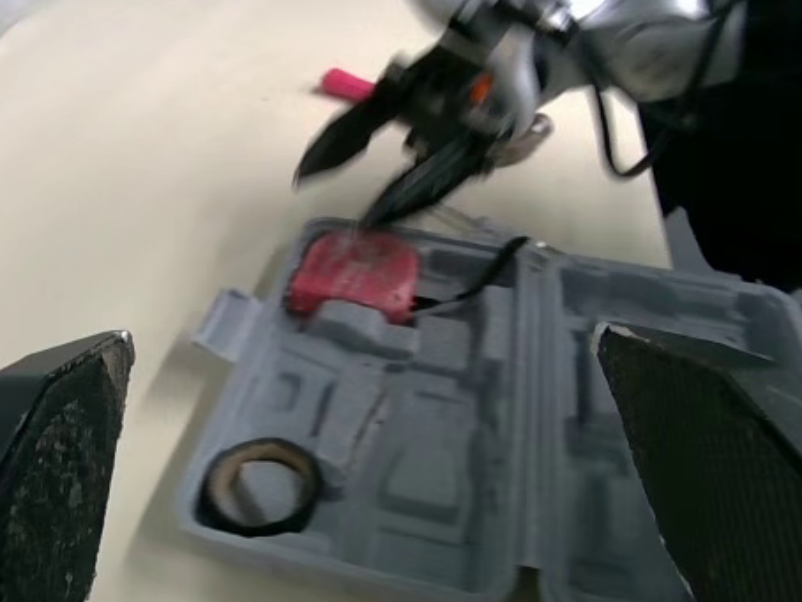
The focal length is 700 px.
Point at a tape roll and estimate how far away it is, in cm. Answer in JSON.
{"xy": [219, 484], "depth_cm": 24.5}
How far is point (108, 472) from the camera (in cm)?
9.1
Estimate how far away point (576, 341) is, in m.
0.31
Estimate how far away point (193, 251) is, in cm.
36.9
